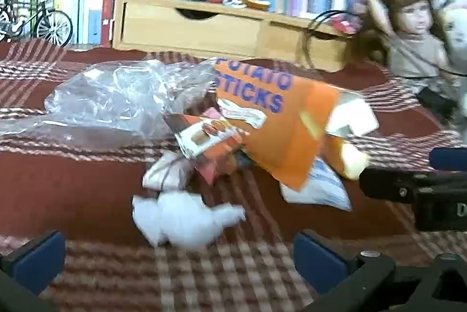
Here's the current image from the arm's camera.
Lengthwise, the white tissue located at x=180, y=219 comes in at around 59 millimetres.
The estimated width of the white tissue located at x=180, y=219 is 32 millimetres.
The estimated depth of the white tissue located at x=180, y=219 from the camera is 196 millimetres.
